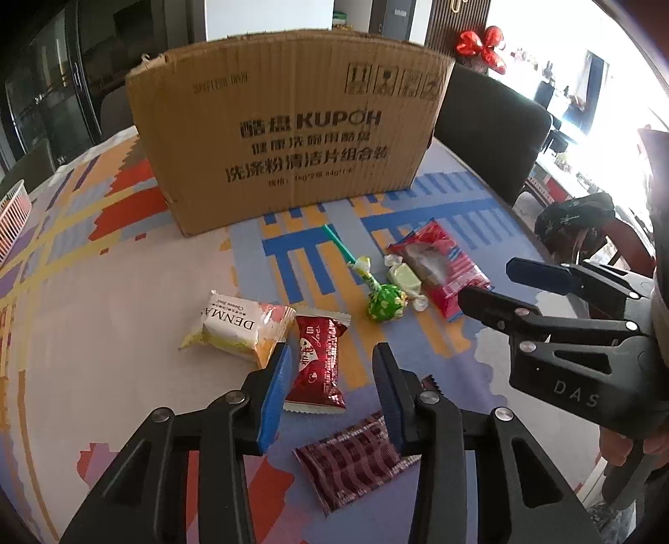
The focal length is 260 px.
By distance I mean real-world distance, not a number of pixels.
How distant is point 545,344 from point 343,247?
160 millimetres

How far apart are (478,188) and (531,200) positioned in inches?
80.22

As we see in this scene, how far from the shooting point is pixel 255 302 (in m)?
0.150

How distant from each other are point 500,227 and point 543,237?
0.340 meters

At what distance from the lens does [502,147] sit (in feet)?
1.540

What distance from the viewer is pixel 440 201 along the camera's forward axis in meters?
0.248

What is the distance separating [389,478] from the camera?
0.368ft

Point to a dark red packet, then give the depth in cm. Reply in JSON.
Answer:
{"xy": [317, 364], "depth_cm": 13.4}

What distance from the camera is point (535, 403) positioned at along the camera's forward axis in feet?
0.452

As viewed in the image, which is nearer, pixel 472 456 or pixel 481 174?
pixel 472 456

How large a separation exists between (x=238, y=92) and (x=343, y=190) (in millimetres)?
130

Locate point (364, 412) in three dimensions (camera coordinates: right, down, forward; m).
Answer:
(0.020, 0.076, 0.139)

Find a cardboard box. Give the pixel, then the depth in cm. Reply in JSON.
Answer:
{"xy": [287, 126], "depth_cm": 14.7}

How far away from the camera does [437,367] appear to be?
155 mm

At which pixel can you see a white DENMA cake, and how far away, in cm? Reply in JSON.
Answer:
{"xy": [234, 327], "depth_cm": 13.3}

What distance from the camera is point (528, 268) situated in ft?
0.461

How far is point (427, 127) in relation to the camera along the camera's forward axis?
0.182 metres

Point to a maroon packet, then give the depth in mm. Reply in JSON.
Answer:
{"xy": [355, 460], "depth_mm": 116}

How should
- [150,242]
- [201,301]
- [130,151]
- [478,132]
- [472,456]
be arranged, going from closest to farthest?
[472,456] < [201,301] < [150,242] < [130,151] < [478,132]

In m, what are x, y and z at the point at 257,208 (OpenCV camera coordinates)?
(-0.062, -0.064, 0.204)
